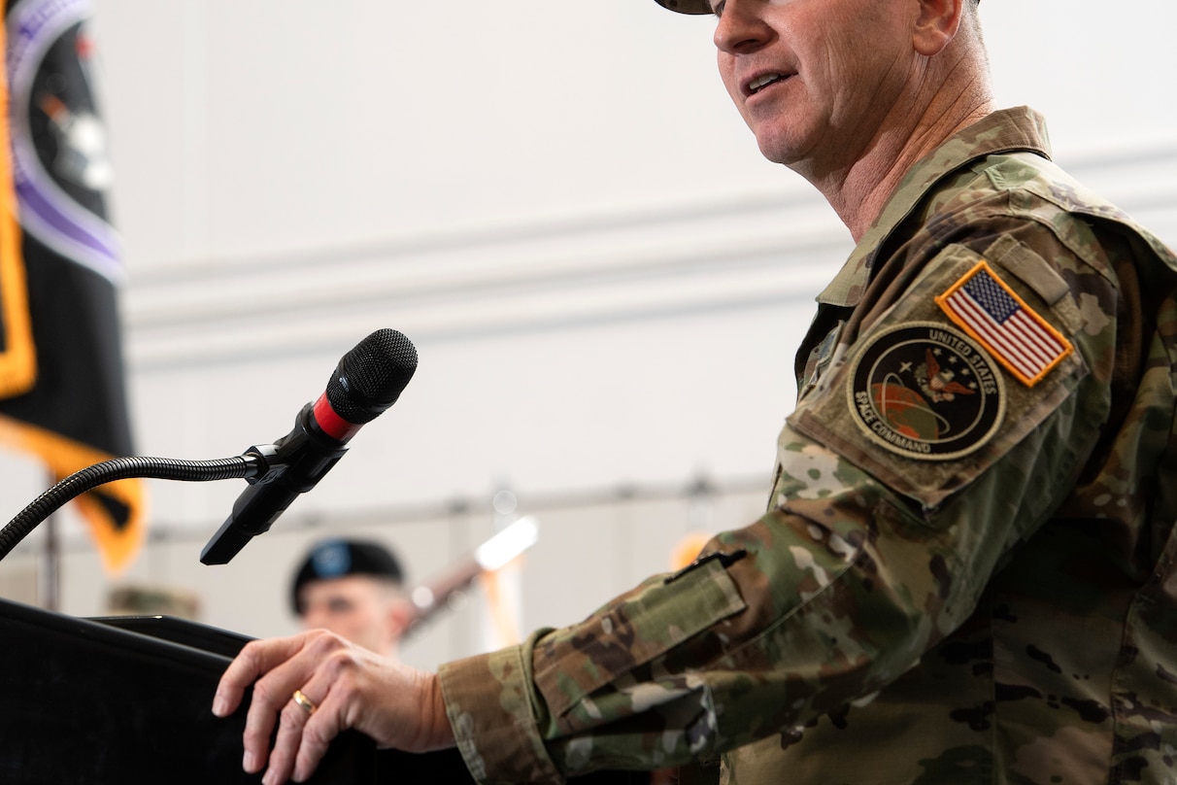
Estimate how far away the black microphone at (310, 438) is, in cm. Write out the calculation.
Opposite edges: (201, 553), (414, 346)
Real size parallel to the image plane ≈ 16.7 cm
Size in pixels = √((414 − 201)² + (553 − 346)²) = 297 px
Focal length ≈ 6650 px
Depth = focal length × real size ÷ size in pixels = 6650 × 16.7 ÷ 297 = 373.9 cm
